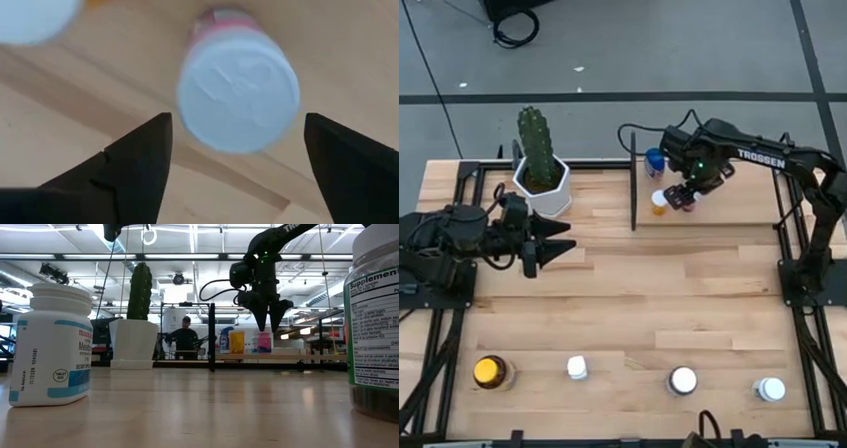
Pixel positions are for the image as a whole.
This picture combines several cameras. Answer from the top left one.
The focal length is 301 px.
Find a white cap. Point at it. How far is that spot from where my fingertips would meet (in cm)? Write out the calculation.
Where the fingertips would meet: at (242, 124), depth ≈ 10.9 cm
White cap: at (237, 104), depth ≈ 9.3 cm
Ahead = object depth - fingertip depth = 9.3 - 10.9 = -1.6 cm
Right of the fingertips ≈ -0.3 cm
Down from the fingertips ≈ -0.9 cm
Total distance = √(ahead² + right² + down²) = √((-1.6)² + (-0.3)² + (-0.9)²) = 1.9 cm
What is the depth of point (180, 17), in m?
0.161
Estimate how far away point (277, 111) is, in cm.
9.4
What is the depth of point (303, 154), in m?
0.246
